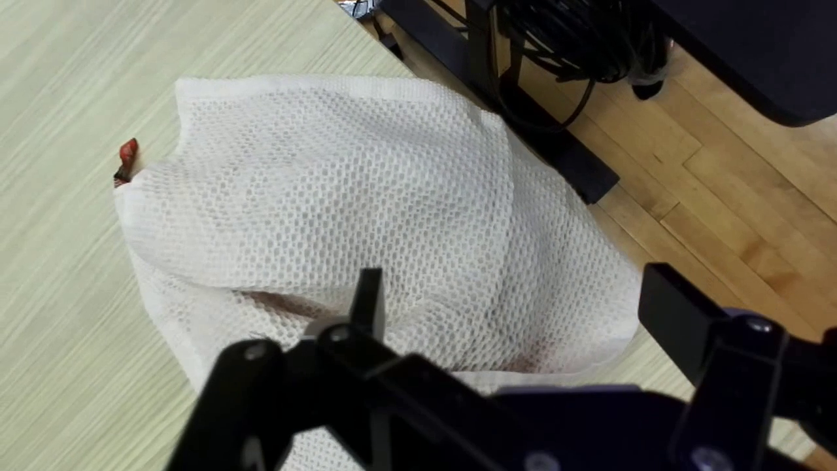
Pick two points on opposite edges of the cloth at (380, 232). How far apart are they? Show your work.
Actual span ≈ 30.2 cm
Endpoints: (124, 234), (602, 231)
Span in the image = √((602 - 124)² + (234 - 231)²) = 478 px
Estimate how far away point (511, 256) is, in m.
0.28
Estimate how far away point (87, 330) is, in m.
0.34
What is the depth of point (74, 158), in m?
0.35
